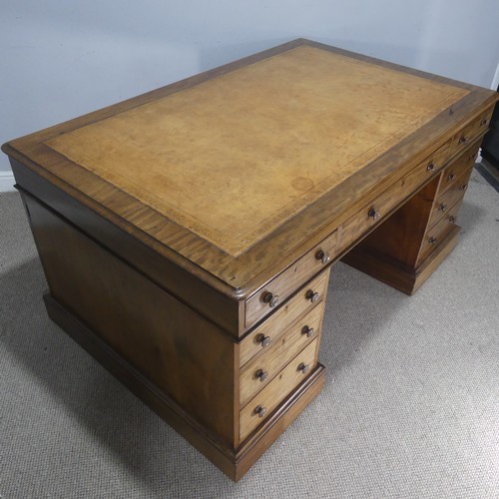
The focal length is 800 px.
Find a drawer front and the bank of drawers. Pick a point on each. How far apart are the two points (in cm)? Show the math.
Drawer front: at (391, 198), depth ≈ 277.3 cm
Bank of drawers: at (366, 221), depth ≈ 268.8 cm
Difference in the image plane ≈ 12.9 cm
Depth difference = 277.3 - 268.8 = 8.5 cm
Total distance = sqrt(difference in the image plane^2 + depth difference^2) = sqrt(12.9^2 + 8.5^2) = 15.4 cm
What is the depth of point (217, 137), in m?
2.759
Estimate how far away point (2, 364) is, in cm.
307.2
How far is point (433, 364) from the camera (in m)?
3.160
